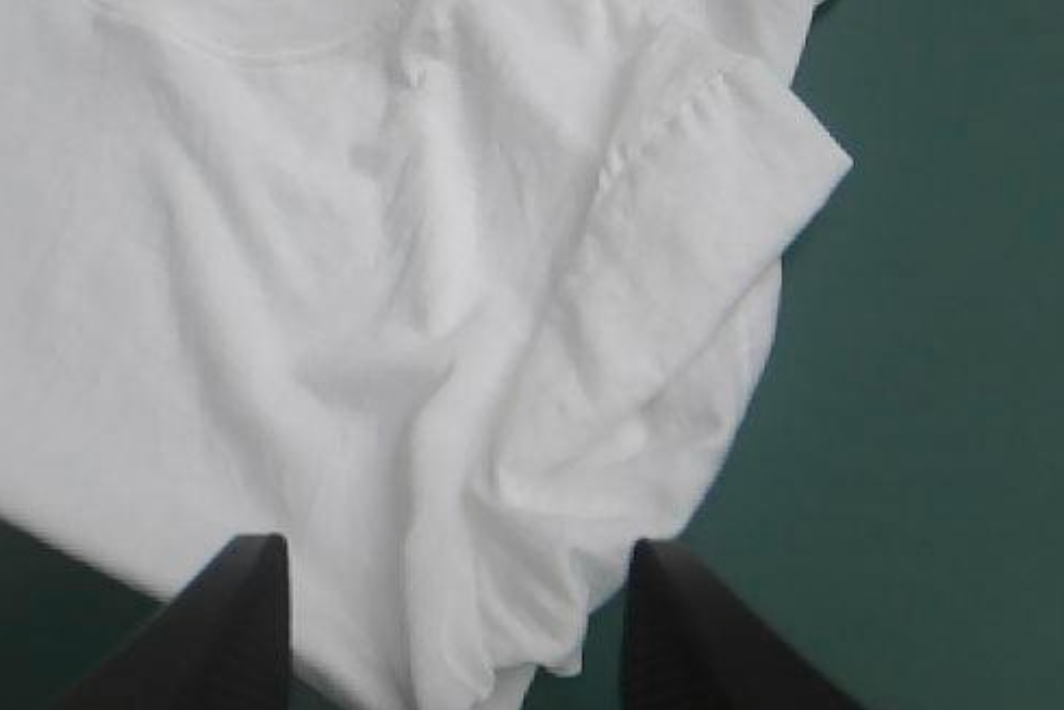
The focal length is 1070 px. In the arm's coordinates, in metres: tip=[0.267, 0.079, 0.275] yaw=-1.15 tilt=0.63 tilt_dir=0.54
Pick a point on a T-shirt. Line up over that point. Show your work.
T-shirt: at (357, 250)
Spot straight below the gripper: (497, 620)
Error right in the image ≈ -0.047 m
Error up in the image ≈ 0.113 m
Image right, in the arm's axes = (cos(yaw), sin(yaw)) = (cos(-1.15), sin(-1.15)) = (0.408, -0.913)
Image up, in the arm's axes = (-sin(yaw), cos(yaw)) = (0.913, 0.408)
Move = error right * image right + error up * image up = -0.047 * (0.408, -0.913) + 0.113 * (0.913, 0.408) = (0.084, 0.089) m
Goal = tip + move = (0.267, 0.079) + (0.084, 0.089) = (0.351, 0.168) m
Distance to move = sqrt(0.084^2 + 0.089^2) = 0.122 m
Lined up to begin with (within 0.02 m)? 0.122 >= 0.02, so no
